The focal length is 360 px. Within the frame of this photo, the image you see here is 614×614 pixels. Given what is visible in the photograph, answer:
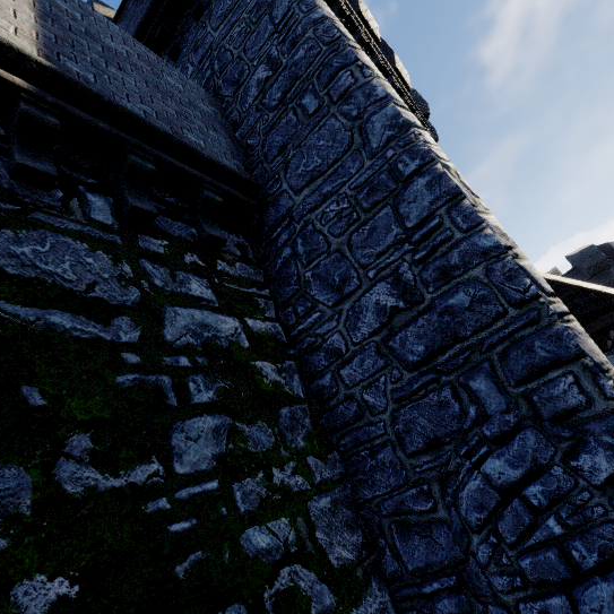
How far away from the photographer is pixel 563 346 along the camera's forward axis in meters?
3.18

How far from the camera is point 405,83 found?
45.9ft

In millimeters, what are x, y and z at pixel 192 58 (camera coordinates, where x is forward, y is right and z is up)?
(8469, -2498, 5486)

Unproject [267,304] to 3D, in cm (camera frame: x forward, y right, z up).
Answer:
(531, -56, 2)

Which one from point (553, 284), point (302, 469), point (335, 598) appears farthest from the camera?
point (553, 284)

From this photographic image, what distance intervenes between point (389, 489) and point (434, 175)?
3674 mm

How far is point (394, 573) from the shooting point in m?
3.75

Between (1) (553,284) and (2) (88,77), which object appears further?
(1) (553,284)

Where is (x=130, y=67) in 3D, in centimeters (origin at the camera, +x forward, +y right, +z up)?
(549, -249, 340)

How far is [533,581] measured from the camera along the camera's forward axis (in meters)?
2.73

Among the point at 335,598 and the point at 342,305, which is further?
the point at 342,305

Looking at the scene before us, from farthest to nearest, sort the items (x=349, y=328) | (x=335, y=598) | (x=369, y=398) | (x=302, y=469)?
1. (x=349, y=328)
2. (x=369, y=398)
3. (x=302, y=469)
4. (x=335, y=598)

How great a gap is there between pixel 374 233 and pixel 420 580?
3.94 metres

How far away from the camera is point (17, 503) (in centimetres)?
218

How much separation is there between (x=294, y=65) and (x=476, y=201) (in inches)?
159

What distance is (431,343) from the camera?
3915 mm

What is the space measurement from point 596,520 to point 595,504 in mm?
113

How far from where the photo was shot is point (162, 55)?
951 cm

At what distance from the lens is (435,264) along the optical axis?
403 centimetres

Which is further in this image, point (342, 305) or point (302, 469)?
point (342, 305)

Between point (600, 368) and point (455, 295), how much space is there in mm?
1442

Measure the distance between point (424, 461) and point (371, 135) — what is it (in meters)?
4.14

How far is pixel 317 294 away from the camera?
508 cm
